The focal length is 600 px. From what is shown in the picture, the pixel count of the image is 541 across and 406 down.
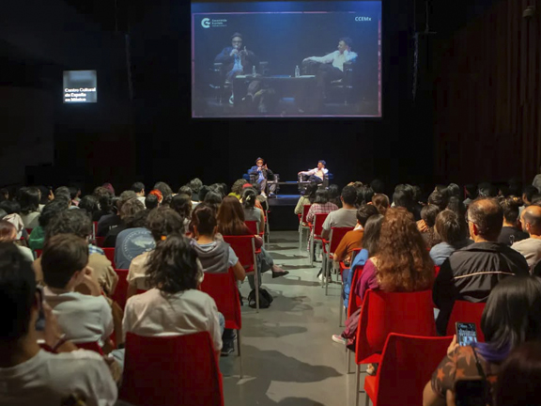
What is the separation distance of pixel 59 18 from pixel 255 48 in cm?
403

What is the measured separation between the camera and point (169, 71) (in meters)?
13.7

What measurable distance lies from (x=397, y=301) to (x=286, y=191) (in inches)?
451

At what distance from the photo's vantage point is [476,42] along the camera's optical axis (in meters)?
12.3

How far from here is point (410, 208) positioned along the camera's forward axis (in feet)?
20.4

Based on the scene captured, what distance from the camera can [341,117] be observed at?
12989 millimetres

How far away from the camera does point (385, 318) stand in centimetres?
299

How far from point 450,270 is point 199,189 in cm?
592

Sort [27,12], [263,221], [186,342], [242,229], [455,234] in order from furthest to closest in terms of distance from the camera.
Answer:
[27,12]
[263,221]
[242,229]
[455,234]
[186,342]

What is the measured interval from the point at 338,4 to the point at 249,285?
8.38m

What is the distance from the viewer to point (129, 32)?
43.8 feet

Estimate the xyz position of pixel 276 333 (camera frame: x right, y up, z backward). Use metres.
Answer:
(0.05, -1.07, -4.91)

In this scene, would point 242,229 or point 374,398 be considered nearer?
point 374,398

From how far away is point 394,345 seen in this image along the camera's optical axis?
2227 millimetres

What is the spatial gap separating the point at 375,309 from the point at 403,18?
11.8 meters

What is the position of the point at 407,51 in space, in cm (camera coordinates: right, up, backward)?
(311, 346, -1361)

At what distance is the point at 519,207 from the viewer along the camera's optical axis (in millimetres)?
6680

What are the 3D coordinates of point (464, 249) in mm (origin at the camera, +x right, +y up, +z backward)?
(984, -236, -3034)

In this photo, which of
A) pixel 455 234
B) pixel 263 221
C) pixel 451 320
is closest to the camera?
pixel 451 320

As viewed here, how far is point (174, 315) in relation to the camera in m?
2.54

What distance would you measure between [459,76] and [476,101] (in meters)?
0.95

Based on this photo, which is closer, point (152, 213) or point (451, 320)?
point (451, 320)

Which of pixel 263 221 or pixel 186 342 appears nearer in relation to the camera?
pixel 186 342
